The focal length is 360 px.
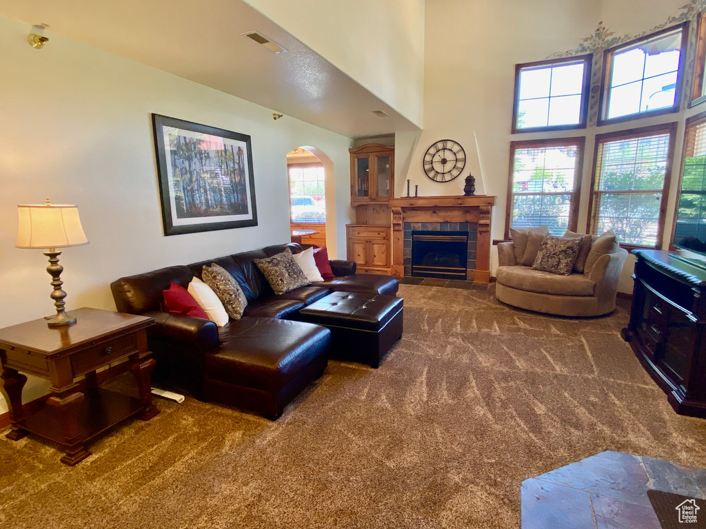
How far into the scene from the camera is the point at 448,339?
11.5 ft

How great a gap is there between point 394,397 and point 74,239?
2.22 meters

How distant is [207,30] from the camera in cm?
226

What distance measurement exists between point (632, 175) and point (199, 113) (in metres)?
5.23

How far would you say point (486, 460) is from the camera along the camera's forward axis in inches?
74.6

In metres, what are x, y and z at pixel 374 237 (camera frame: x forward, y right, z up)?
(6.52, 0.38, 0.48)

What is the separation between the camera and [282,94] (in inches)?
145

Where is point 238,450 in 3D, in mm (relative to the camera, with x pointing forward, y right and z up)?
(2000, -635, -1035)

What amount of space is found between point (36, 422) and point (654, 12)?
279 inches

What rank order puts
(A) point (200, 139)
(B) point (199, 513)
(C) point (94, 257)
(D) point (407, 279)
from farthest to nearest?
(D) point (407, 279) > (A) point (200, 139) > (C) point (94, 257) > (B) point (199, 513)

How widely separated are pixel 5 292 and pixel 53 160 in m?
0.89

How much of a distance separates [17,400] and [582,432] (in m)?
3.35

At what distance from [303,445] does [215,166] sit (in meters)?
2.82

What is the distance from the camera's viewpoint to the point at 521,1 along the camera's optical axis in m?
5.17

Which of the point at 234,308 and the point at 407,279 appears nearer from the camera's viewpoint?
the point at 234,308

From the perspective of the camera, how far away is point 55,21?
85.0 inches

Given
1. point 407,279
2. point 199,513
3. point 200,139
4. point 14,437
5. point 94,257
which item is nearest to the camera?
point 199,513

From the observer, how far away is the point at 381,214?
6898mm

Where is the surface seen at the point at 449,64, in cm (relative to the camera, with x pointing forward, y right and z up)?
(567, 153, 316)

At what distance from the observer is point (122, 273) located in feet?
9.35

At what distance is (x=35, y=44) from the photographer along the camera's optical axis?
87.4 inches

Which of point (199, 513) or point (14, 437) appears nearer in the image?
point (199, 513)

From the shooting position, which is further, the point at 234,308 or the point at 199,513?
the point at 234,308
